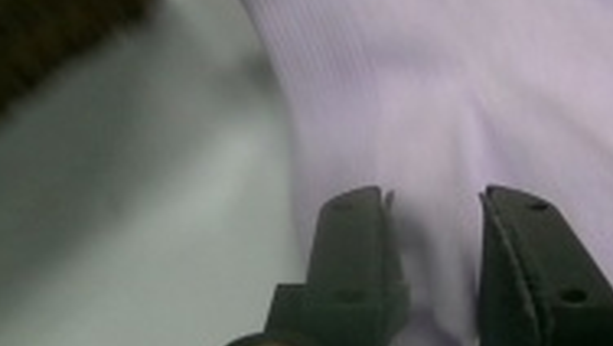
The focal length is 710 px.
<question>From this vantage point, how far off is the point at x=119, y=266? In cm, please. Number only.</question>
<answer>12.9</answer>
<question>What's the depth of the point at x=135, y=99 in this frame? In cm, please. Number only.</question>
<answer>14.1</answer>
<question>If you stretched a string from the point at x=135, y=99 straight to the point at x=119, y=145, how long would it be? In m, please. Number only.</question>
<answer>0.010</answer>
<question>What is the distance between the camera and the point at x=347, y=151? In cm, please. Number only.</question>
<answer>10.1</answer>
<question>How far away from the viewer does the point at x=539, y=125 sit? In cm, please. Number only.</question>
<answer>10.5</answer>
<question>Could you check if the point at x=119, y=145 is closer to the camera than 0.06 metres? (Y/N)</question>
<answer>N</answer>
